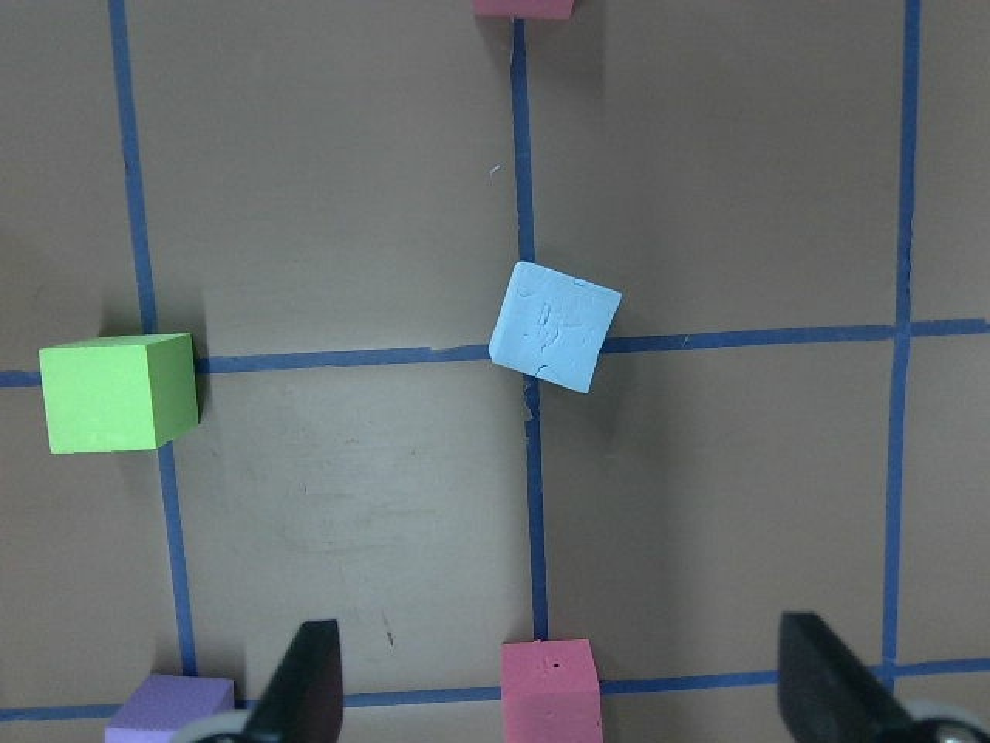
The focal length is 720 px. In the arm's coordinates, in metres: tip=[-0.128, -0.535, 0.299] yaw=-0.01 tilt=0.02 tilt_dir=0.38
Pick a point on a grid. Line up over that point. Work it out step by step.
Grid: pixel (905, 328)
Going straight down, the gripper lands at: (513, 413)
Error right in the image ≈ 0.254 m
Error up in the image ≈ 0.048 m
Image right, in the arm's axes = (cos(yaw), sin(yaw)) = (cos(-0.01), sin(-0.01)) = (1.000, -0.010)
Image up, in the arm's axes = (-sin(yaw), cos(yaw)) = (0.010, 1.000)
Move = error right × image right + error up × image up = 0.254 × (1.000, -0.010) + 0.048 × (0.010, 1.000) = (0.254, 0.045) m
New position = tip + move = (-0.128, -0.535) + (0.254, 0.045) = (0.126, -0.490) m
Length of the move = √(0.254² + 0.045²) = 0.258 m
Already lined up (within 0.02 m)? 0.258 ≥ 0.02, so no
